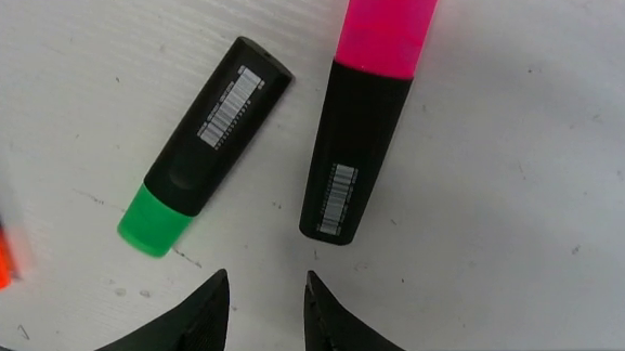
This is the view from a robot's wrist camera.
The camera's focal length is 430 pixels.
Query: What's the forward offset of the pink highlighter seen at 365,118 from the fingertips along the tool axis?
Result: 4 cm
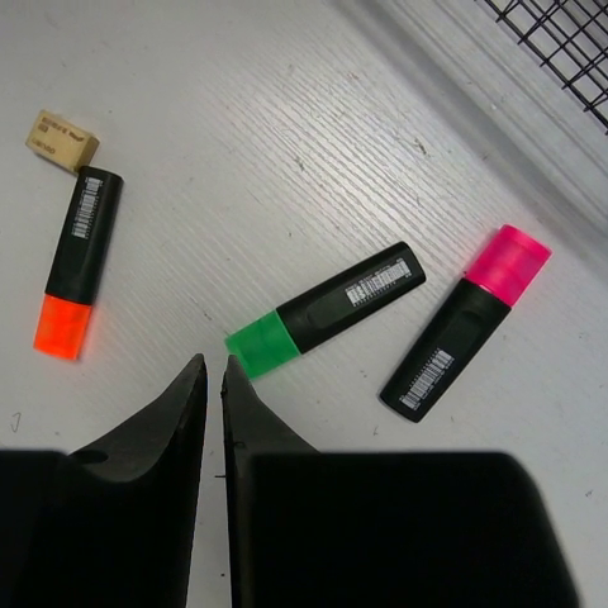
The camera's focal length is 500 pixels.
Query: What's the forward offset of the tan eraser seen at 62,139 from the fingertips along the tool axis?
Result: 16 cm
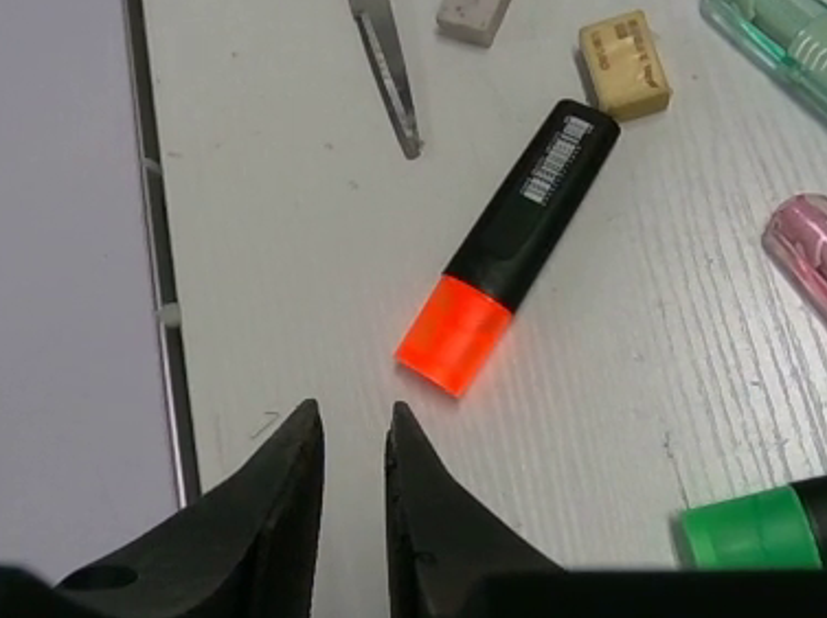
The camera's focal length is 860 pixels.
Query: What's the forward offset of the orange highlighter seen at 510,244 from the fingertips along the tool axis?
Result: 11 cm
